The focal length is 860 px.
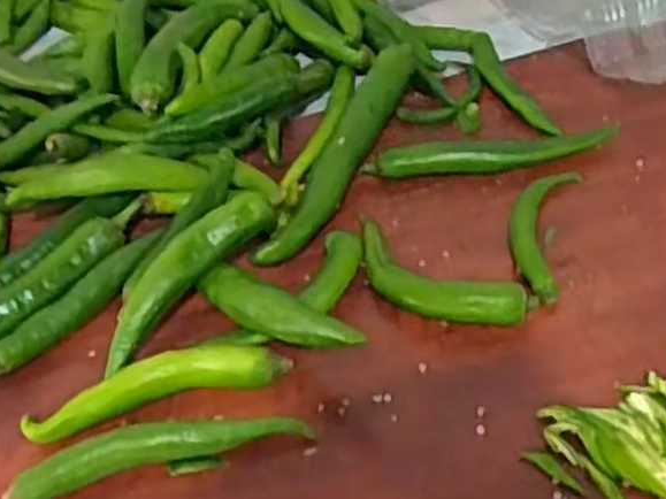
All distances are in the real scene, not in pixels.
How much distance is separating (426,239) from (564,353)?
0.346 ft

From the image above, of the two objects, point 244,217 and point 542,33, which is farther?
point 542,33

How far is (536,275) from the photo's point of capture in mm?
452

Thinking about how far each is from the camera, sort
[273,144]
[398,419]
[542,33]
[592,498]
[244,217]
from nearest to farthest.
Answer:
[592,498], [398,419], [244,217], [273,144], [542,33]

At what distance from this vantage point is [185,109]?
55.6 centimetres

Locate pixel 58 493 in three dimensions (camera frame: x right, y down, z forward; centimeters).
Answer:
(-12.8, 11.4, 40.1)

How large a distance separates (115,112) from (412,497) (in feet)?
1.132

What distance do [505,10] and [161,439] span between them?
419 millimetres

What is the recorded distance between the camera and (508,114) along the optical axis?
55.2 centimetres

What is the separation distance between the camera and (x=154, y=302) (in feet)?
1.486

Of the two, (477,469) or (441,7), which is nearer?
(477,469)

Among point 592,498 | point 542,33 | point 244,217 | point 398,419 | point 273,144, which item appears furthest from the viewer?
point 542,33

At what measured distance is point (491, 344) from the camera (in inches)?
17.30

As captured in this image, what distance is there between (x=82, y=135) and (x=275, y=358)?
228 mm

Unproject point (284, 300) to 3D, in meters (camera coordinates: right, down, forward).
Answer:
(-0.024, 0.025, 0.426)

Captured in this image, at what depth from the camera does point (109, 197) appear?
0.510 m

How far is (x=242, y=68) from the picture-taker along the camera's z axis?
23.06 inches

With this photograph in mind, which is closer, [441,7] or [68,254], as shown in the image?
[68,254]

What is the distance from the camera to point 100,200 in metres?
0.510

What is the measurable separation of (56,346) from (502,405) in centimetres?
24.0

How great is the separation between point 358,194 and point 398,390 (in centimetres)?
14.0

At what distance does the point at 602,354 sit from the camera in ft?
1.395

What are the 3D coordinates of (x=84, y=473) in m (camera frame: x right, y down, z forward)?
(-0.115, 0.104, 0.401)
